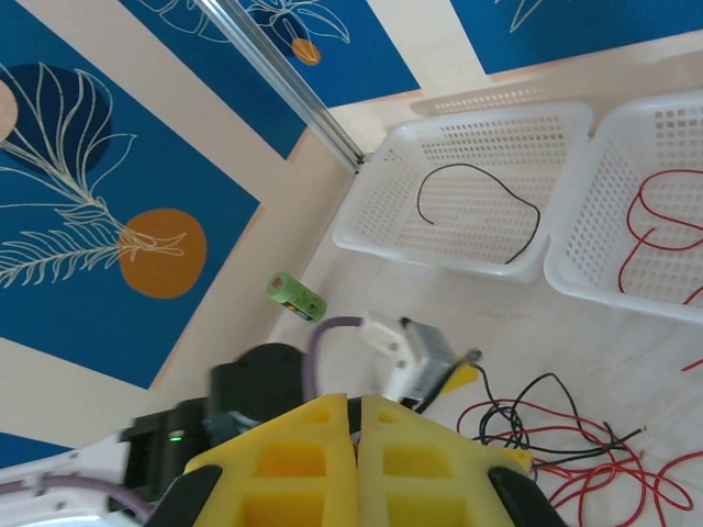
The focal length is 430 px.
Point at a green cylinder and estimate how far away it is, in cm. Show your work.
Position in the image: (283, 288)
Edge pixels: (288, 309), (304, 286)
Size in pixels = √((304 − 288)² + (309 − 286)²) = 28 px
True size ≈ 4.7 cm
Distance from the camera = focal length × true size / size in pixels = 430 × 4.7 / 28 = 72.2 cm
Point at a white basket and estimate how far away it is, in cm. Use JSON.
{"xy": [528, 145], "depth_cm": 64.3}
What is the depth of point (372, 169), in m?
0.750
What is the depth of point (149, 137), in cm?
72.6
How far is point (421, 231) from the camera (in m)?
0.744
